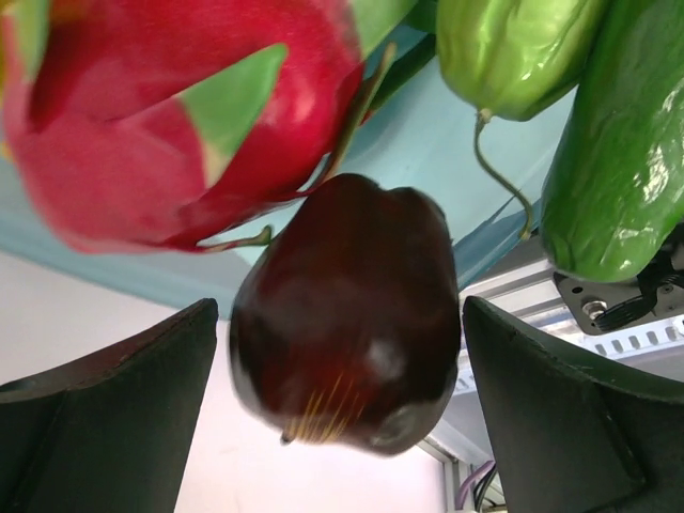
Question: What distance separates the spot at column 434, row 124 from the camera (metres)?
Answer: Estimated at 0.186 metres.

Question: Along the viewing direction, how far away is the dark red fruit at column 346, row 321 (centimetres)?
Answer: I'd say 9.9 centimetres.

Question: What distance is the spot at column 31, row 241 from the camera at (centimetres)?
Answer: I'd estimate 16.5 centimetres.

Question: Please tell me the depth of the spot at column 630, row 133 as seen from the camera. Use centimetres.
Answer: The spot at column 630, row 133 sits about 8.2 centimetres away.

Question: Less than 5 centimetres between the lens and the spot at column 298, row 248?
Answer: no

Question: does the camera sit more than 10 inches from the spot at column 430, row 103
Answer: no

